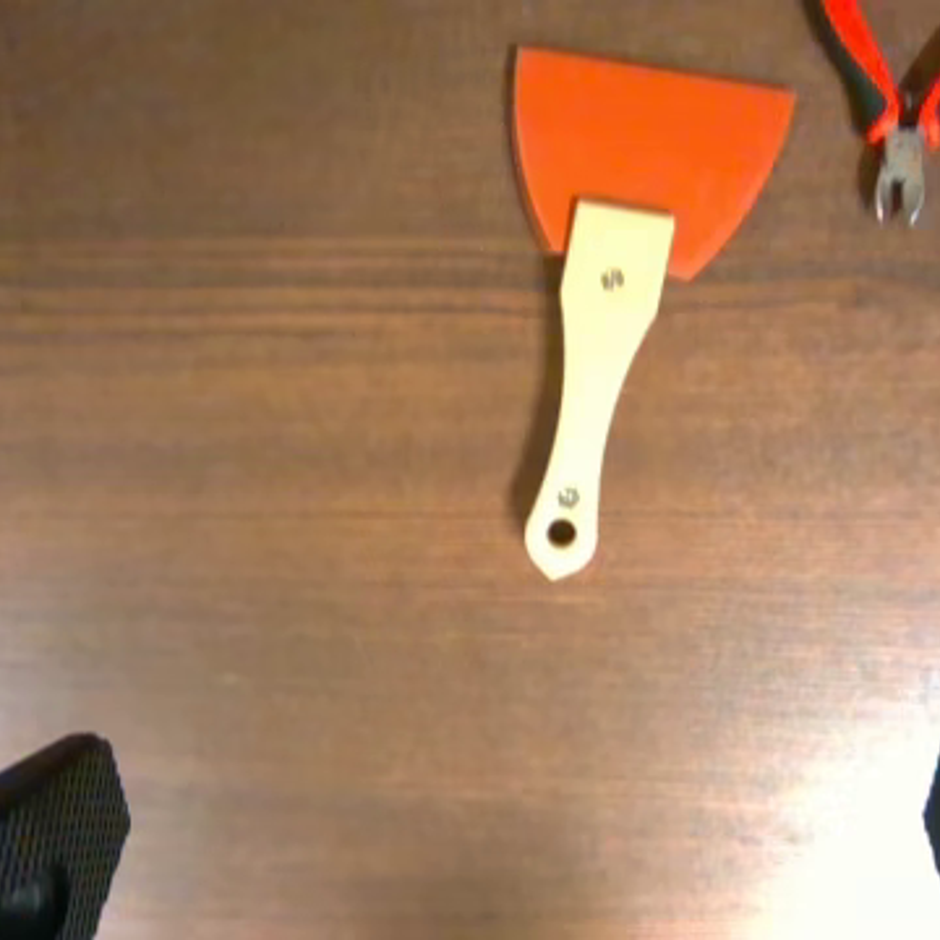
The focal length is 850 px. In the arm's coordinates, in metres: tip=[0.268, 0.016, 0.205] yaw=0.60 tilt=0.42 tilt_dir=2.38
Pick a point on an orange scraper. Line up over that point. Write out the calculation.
Orange scraper: pixel (646, 142)
Where the gripper would land: (571, 557)
Gap right in the image ≈ 0.025 m
Gap up in the image ≈ 0.145 m
Image right, in the arm's axes = (cos(yaw), sin(yaw)) = (cos(0.60), sin(0.60)) = (0.825, 0.565)
Image up, in the arm's axes = (-sin(yaw), cos(yaw)) = (-0.565, 0.825)
Move = gap right × image right + gap up × image up = 0.025 × (0.825, 0.565) + 0.145 × (-0.565, 0.825) = (-0.061, 0.134) m
New position = tip + move = (0.268, 0.016) + (-0.061, 0.134) = (0.207, 0.150) m
Length of the move = √((-0.061)² + 0.134²) = 0.147 m
Lined up before moving (within 0.02 m)? 0.147 ≥ 0.02, so no
